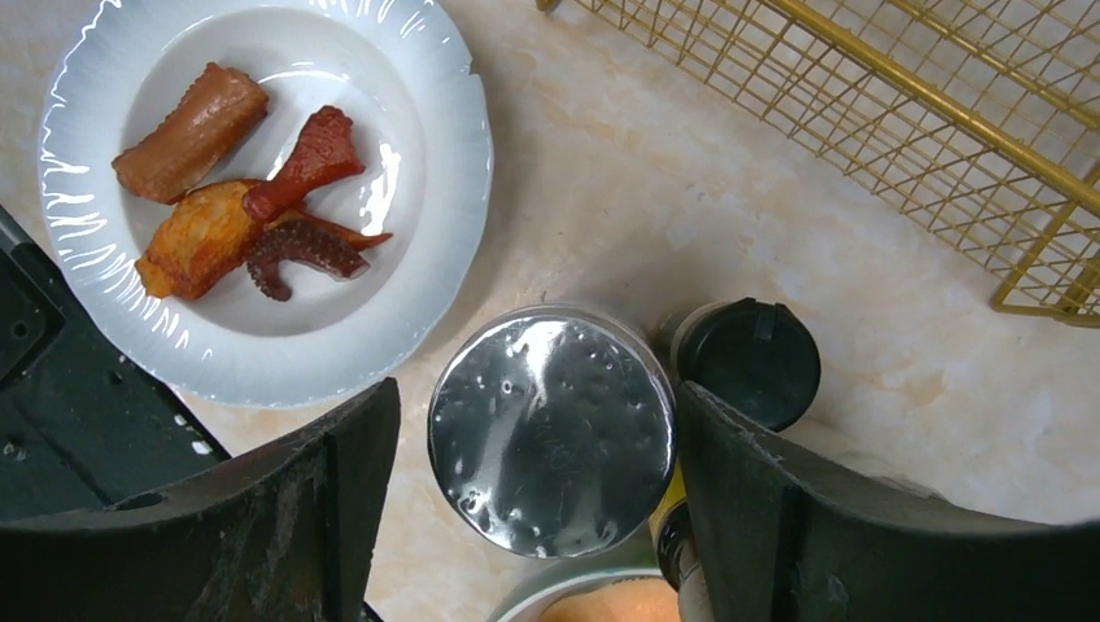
Taking horizontal pixel position as a number rising toward the right, does the black-capped bottle seen at (750, 359) score higher than the shiny silver lid?
=> yes
If you stood behind the lens, would the black-capped bottle seen at (750, 359) be on your right compared to the shiny silver lid?
=> yes
